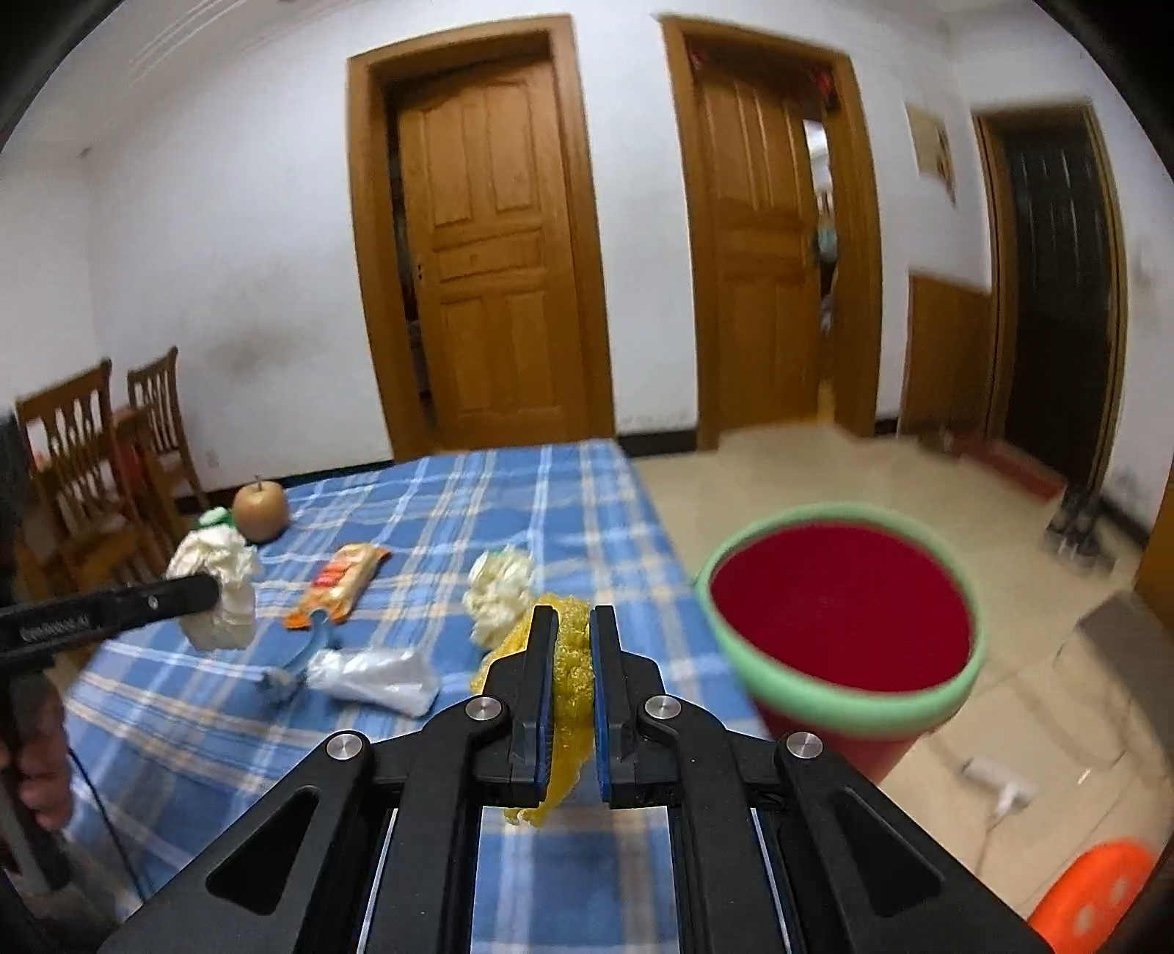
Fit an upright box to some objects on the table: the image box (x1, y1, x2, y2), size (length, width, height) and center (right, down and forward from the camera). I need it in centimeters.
1. clear plastic wrapper: [305, 649, 440, 718], [7.6, 1.9, 3.0], [-11.5, 11.1, 20.6] cm

